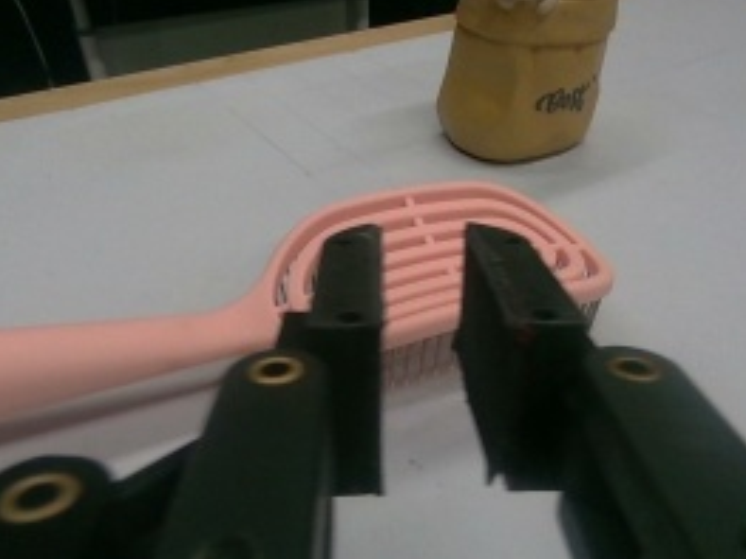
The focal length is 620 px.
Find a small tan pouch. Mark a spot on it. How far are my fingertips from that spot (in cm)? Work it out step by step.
Where the fingertips would meet: at (417, 292), depth: about 10.8 cm
Small tan pouch: at (523, 61), depth: about 28.6 cm
Forward = object depth - fingertip depth = 28.6 - 10.8 = 17.8 cm
Right of the fingertips: about 5.7 cm
Down from the fingertips: about -11.6 cm
Distance = sqrt(forward^2 + right^2 + down^2) = sqrt(17.8^2 + 5.7^2 + (-11.6)^2) = 22.0 cm
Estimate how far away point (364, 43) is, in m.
0.523
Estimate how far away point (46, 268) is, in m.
0.247
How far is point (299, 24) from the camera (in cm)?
177.9
